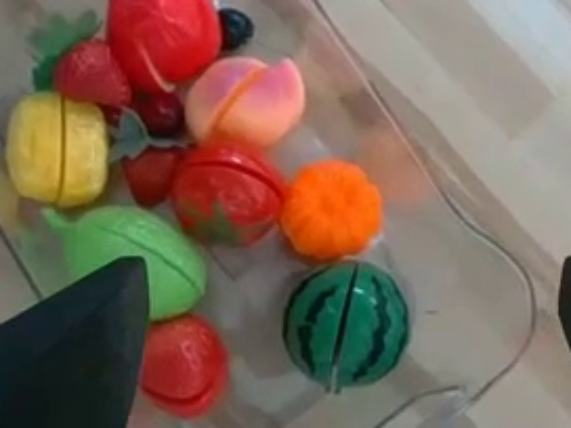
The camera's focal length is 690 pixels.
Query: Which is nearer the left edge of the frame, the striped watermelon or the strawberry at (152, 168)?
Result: the strawberry
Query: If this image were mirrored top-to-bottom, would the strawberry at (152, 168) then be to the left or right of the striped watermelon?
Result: left
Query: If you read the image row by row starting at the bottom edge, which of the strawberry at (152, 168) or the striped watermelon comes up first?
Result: the striped watermelon
